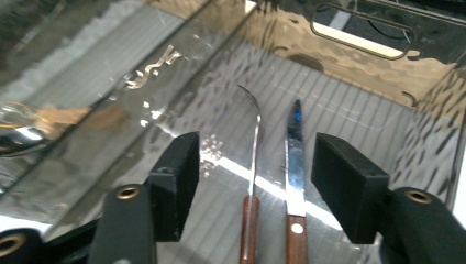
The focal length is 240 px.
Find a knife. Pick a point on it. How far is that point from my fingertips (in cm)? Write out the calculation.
Where the fingertips would meet: pixel (251, 146), depth: about 11.2 cm
Knife: pixel (297, 235), depth: about 16.7 cm
Ahead = object depth - fingertip depth = 16.7 - 11.2 = 5.5 cm
Right of the fingertips: about 3.6 cm
Down from the fingertips: about 6.6 cm
Distance = sqrt(ahead^2 + right^2 + down^2) = sqrt(5.5^2 + 3.6^2 + 6.6^2) = 9.3 cm
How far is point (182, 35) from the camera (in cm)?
18.2
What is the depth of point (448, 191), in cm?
11.7
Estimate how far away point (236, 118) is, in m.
0.22
